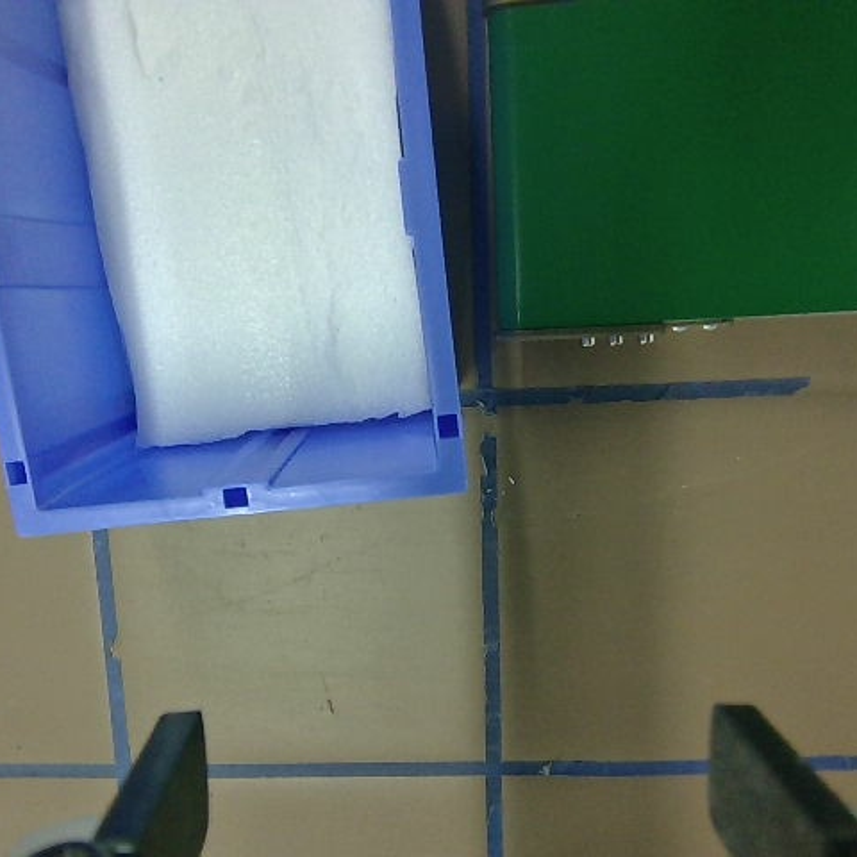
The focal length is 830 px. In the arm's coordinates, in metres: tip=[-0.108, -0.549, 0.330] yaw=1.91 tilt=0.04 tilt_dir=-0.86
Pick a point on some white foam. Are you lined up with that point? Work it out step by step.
White foam: pixel (236, 116)
Going straight down, the gripper lands at: (438, 505)
Gap right in the image ≈ -0.100 m
Gap up in the image ≈ 0.188 m
Image right, in the arm's axes = (cos(yaw), sin(yaw)) = (cos(1.91), sin(1.91)) = (-0.333, 0.943)
Image up, in the arm's axes = (-sin(yaw), cos(yaw)) = (-0.943, -0.333)
Move = gap right * image right + gap up * image up = -0.100 * (-0.333, 0.943) + 0.188 * (-0.943, -0.333) = (-0.144, -0.157) m
Target = tip + move = (-0.108, -0.549) + (-0.144, -0.157) = (-0.252, -0.706) m
Distance to move = sqrt((-0.144)^2 + (-0.157)^2) = 0.213 m
Lined up (within 0.02 m)? 0.213 >= 0.02, so no
